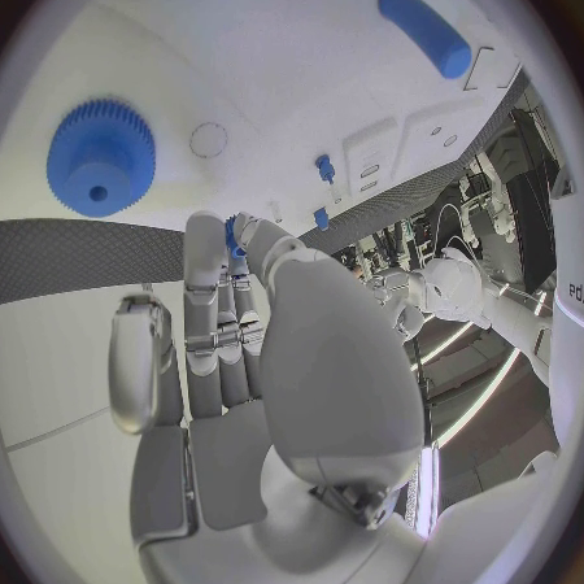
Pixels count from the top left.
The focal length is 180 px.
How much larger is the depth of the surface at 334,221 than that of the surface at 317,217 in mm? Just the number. 86
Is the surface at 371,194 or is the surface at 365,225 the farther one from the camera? surface at 365,225
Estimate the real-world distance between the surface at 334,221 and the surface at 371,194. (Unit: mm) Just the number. 96
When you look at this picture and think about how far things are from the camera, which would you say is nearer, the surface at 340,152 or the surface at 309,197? surface at 340,152
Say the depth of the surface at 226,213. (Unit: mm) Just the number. 166
